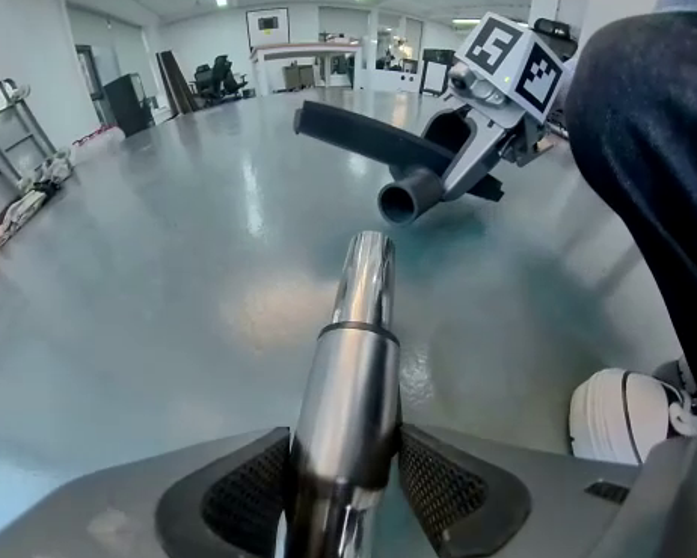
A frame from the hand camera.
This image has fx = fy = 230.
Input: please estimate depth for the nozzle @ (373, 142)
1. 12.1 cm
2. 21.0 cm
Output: 2
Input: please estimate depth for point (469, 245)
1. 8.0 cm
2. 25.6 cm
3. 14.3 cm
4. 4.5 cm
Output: 2
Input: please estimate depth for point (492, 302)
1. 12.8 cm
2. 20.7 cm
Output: 2
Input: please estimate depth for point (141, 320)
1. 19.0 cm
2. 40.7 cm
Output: 1
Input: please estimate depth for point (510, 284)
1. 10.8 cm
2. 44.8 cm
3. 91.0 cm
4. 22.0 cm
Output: 4
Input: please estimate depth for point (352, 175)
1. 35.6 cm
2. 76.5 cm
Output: 1
